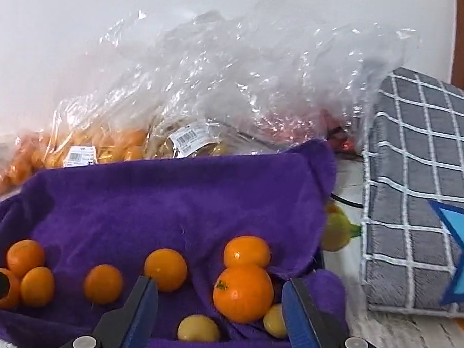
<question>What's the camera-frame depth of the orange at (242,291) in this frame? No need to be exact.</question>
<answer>About 20 cm from the camera.</answer>
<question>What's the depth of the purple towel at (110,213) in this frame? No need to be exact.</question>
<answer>About 33 cm from the camera.</answer>
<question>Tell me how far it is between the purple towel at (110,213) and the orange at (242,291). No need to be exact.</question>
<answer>I get 19 cm.</answer>
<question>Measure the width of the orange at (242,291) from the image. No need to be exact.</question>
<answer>About 4 cm, judging by the image.</answer>
